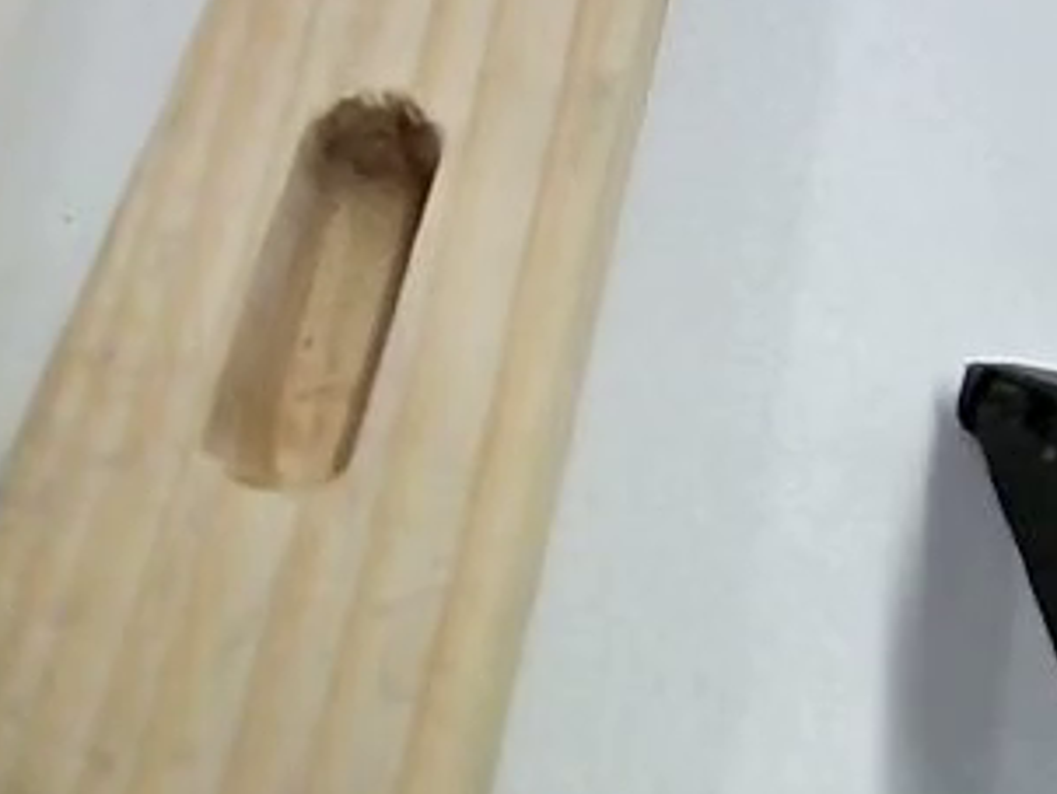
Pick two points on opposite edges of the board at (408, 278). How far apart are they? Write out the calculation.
Actual span ≈ 3.9 cm
Edge pixels: (131, 178), (585, 342)
Apparent span = √((585 − 131)² + (342 − 178)²) = 483 px
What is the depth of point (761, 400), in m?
0.104
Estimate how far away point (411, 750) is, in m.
0.071
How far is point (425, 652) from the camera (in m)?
0.073
